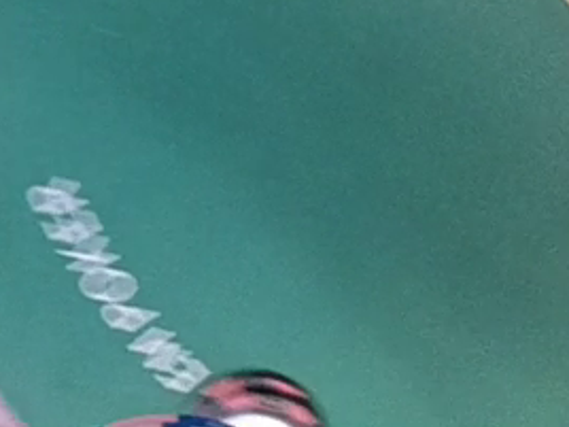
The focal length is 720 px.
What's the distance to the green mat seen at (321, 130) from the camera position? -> around 8.0 inches
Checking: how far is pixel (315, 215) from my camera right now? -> around 8.1 inches
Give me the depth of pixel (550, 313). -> around 8.9 inches
